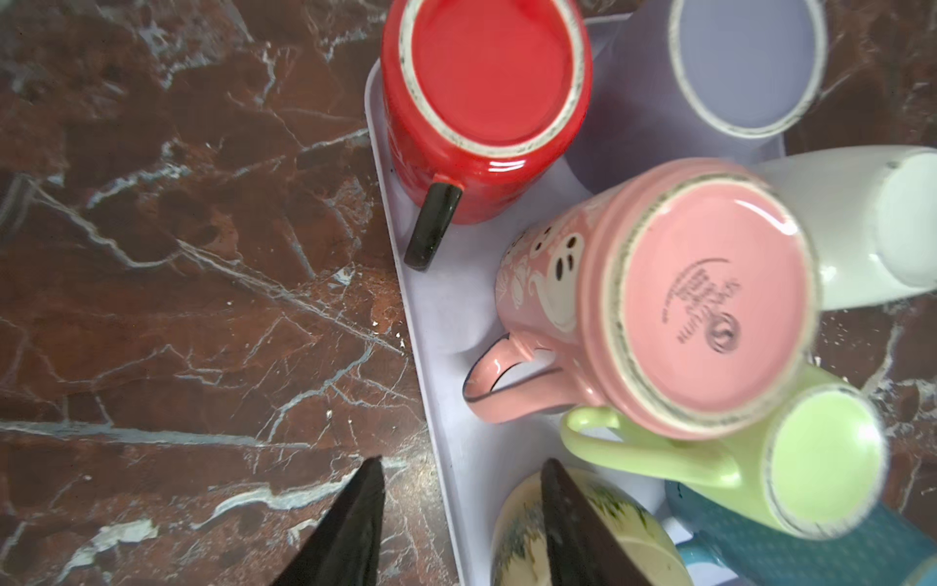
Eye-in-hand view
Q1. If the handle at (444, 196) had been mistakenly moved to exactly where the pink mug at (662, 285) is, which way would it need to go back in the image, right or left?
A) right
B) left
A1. B

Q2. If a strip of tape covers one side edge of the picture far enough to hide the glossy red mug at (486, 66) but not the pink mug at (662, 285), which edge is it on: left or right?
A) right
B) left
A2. B

